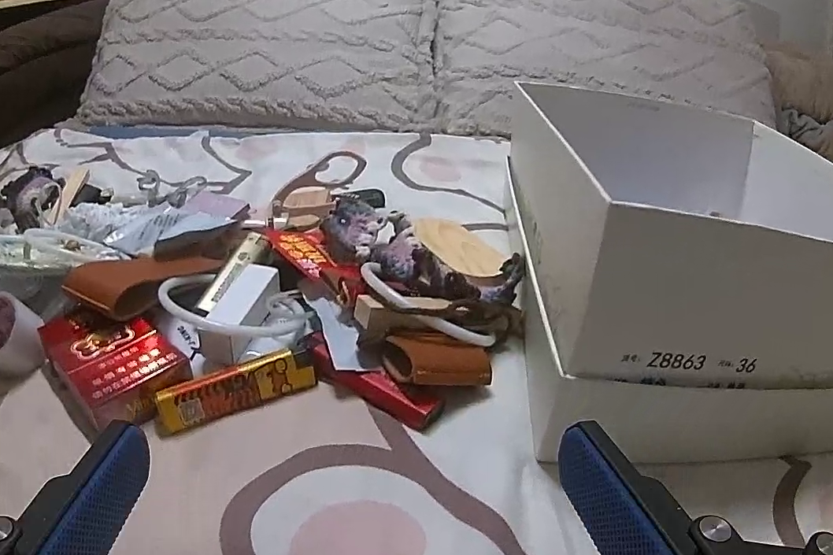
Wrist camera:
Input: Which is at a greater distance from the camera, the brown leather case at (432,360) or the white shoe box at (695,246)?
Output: The brown leather case
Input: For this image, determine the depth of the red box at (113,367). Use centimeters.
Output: 20.7 centimeters
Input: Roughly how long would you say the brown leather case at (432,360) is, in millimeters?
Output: 50 millimeters
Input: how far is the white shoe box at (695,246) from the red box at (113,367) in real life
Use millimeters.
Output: 242 millimeters
